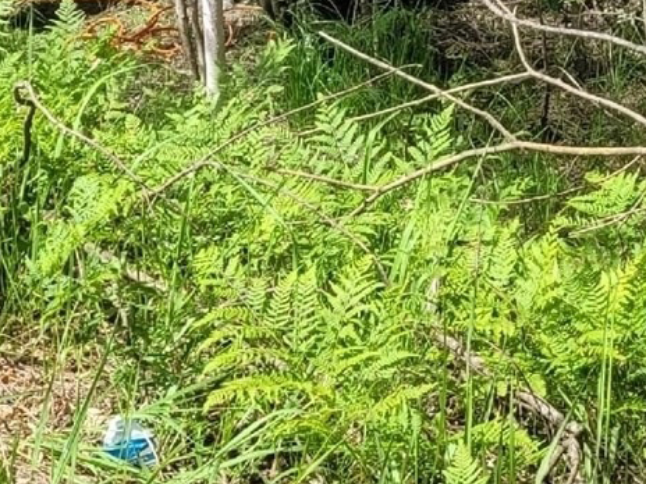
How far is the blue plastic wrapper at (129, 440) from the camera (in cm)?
311.9
